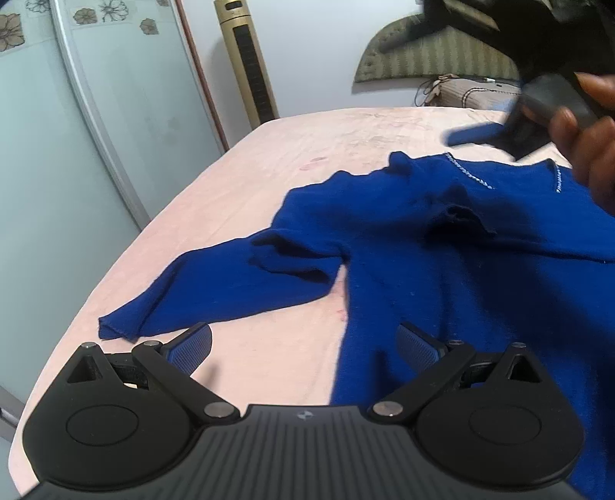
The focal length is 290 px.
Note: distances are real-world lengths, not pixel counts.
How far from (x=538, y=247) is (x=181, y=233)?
0.402 metres

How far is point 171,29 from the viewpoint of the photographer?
941 millimetres

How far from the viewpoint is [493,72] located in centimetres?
101.6

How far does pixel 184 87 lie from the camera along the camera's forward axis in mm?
1105

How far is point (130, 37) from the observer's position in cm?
70.0

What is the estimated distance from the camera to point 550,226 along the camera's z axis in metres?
0.217

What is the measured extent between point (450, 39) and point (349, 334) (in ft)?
4.866

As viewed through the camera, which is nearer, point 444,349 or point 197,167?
point 444,349

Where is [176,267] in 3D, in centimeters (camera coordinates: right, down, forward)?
(-13.3, 1.3, 27.9)

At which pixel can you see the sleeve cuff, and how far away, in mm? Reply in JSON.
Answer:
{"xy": [115, 326], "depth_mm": 226}

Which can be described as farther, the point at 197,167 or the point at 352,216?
the point at 197,167

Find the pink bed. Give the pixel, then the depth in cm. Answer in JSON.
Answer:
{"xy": [268, 161], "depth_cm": 47.2}

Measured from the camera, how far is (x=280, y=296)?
23.1cm

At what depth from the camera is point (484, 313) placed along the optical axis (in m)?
0.175

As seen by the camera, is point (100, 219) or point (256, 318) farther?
point (100, 219)

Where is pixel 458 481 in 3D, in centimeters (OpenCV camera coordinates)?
(2.8, 4.1, 3.5)

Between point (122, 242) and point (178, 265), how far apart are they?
680 millimetres

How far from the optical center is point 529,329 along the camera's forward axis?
0.506ft

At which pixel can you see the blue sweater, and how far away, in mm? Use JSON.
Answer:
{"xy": [441, 250], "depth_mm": 227}

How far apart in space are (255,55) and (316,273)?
1.133m
